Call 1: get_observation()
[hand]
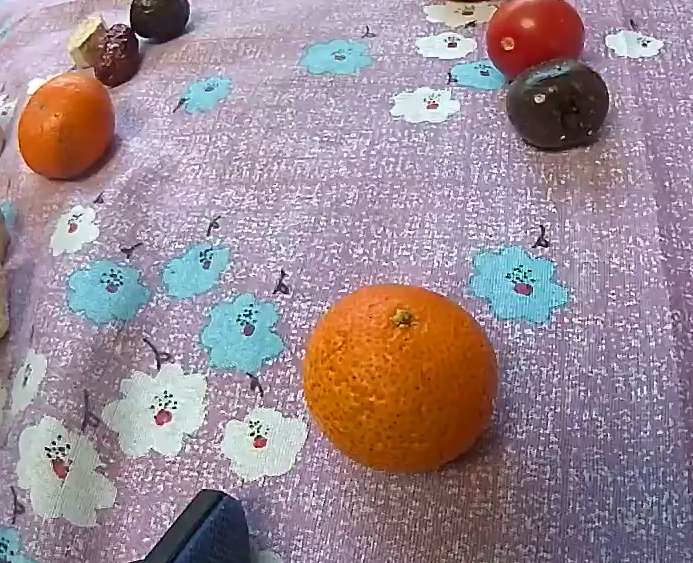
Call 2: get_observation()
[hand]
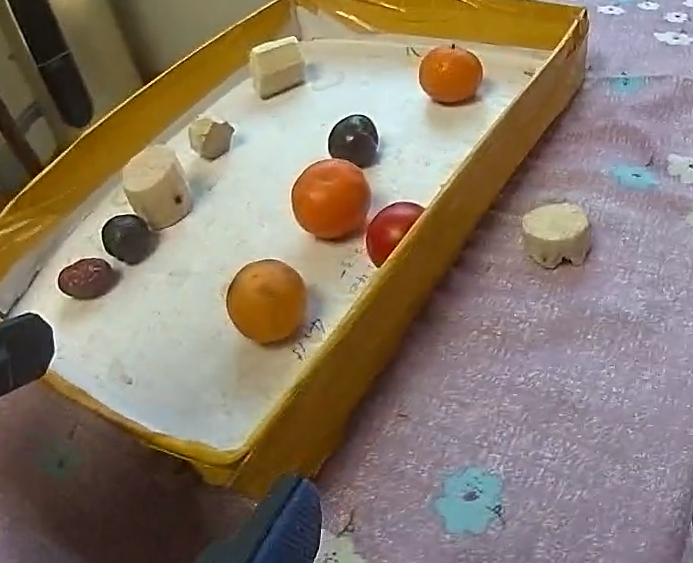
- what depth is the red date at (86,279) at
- Close to 0.287 m.
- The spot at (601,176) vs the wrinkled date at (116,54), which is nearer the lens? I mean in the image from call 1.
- Going with the spot at (601,176).
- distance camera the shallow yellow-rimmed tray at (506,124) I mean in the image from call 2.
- Around 0.250 m.
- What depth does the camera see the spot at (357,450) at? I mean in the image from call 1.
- Estimated at 0.104 m.
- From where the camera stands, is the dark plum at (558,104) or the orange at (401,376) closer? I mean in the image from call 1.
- I'd say the orange.
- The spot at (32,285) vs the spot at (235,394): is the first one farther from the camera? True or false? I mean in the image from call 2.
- True.
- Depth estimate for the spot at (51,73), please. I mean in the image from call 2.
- Approximately 1.703 m.
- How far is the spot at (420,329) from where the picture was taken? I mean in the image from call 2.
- About 0.231 m from the camera.
